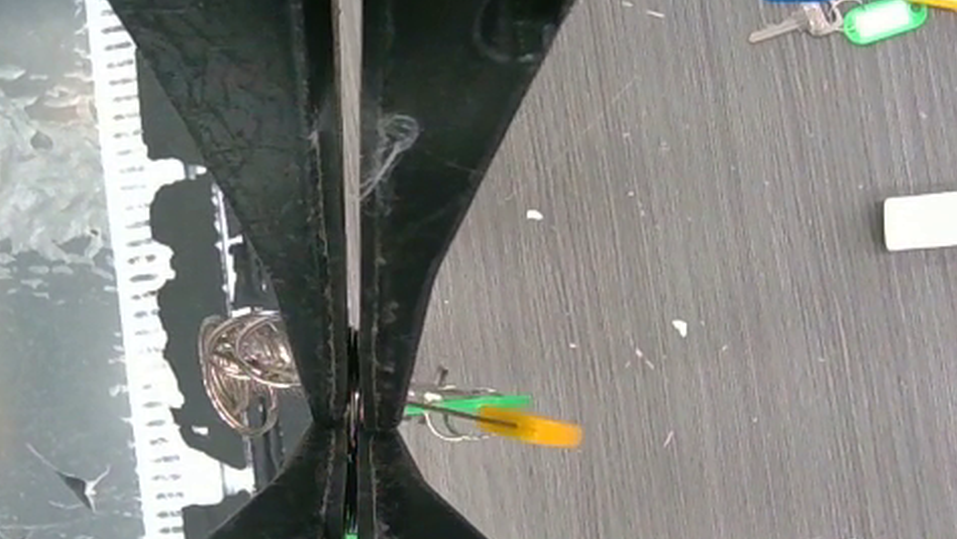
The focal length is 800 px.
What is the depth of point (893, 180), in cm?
45.0
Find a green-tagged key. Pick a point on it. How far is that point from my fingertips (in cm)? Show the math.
Where the fingertips would meet: pixel (352, 427), depth ≈ 14.9 cm
Green-tagged key: pixel (885, 19), depth ≈ 44.9 cm
Forward = object depth - fingertip depth = 44.9 - 14.9 = 30.0 cm
Right of the fingertips ≈ 30.0 cm
Down from the fingertips ≈ -19.7 cm
Straight-line distance = sqrt(forward^2 + right^2 + down^2) = sqrt(30.0^2 + 30.0^2 + (-19.7)^2) = 46.8 cm
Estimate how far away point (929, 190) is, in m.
0.449
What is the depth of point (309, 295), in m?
0.104
